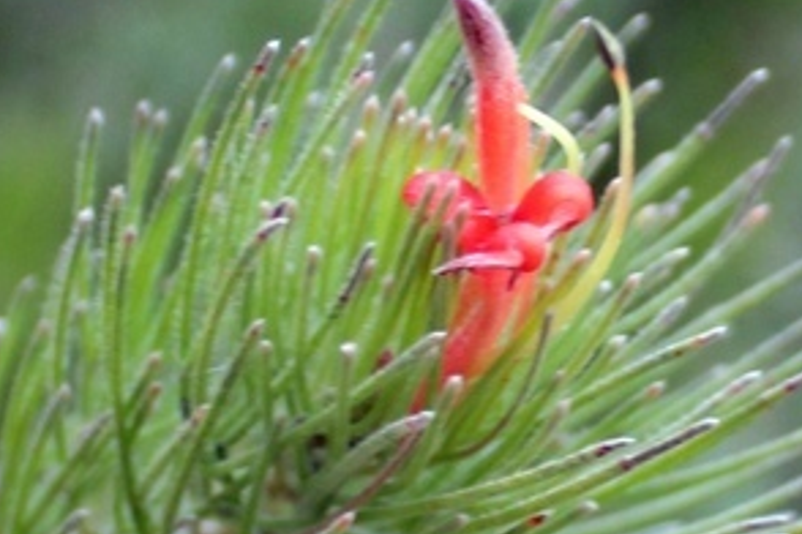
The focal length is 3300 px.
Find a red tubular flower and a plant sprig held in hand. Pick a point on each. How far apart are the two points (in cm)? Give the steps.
Red tubular flower: pixel (497, 205), depth ≈ 20.6 cm
Plant sprig held in hand: pixel (361, 478), depth ≈ 21.8 cm
Difference in the image plane ≈ 1.8 cm
Depth difference = 21.8 - 20.6 = 1.2 cm
Total distance = sqrt(difference in the image plane^2 + depth difference^2) = sqrt(1.8^2 + 1.2^2) = 2.2 cm
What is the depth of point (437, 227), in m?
0.205
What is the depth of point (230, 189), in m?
0.210
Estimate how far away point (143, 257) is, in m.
0.219
